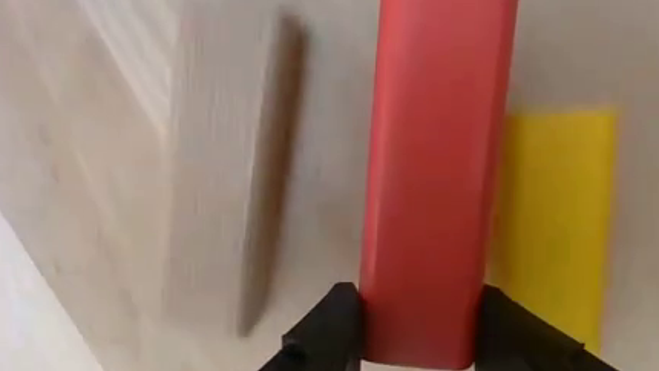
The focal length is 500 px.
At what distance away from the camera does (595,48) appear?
0.12 metres

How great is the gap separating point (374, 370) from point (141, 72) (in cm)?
10.2

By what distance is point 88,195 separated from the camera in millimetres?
143

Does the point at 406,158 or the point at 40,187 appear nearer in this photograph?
the point at 406,158

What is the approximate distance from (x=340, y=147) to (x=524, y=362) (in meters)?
0.08

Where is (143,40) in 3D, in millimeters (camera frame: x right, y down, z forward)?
(-48, -37, 137)

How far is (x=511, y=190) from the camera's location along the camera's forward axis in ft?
0.35

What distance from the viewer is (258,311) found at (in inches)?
5.52

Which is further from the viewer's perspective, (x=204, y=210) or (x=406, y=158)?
(x=204, y=210)

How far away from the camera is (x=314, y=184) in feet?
0.44

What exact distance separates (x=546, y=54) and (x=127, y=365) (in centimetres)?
14.4

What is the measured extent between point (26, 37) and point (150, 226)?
0.06 metres

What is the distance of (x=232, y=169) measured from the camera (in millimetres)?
136

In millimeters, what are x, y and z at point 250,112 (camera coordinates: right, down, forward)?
(-20, -19, 133)

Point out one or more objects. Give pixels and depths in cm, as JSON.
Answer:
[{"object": "yellow block", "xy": [554, 207], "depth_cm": 10.3}, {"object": "tan block", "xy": [218, 175], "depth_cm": 13.6}, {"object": "red block", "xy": [440, 144], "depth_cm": 8.8}]

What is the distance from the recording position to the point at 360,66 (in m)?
0.13

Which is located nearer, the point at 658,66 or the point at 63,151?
the point at 658,66

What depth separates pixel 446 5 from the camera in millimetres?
86
